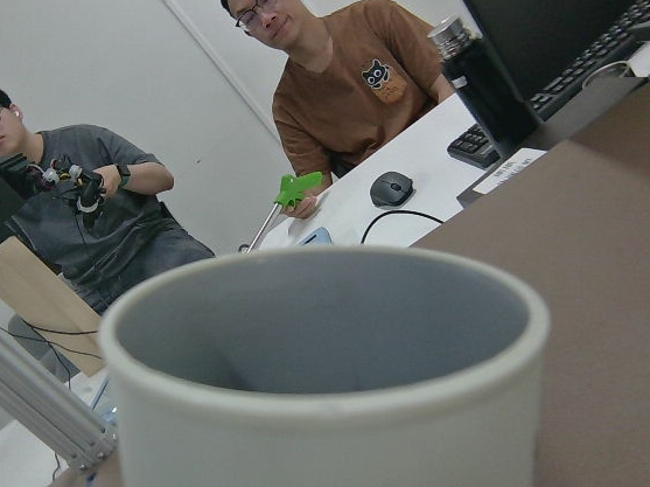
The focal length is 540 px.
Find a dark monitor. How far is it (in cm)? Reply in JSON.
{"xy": [539, 1], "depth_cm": 55.4}
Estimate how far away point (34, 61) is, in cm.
232.7
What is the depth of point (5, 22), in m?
2.270
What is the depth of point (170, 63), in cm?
235.2
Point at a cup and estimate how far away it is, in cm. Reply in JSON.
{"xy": [319, 375], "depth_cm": 14.5}
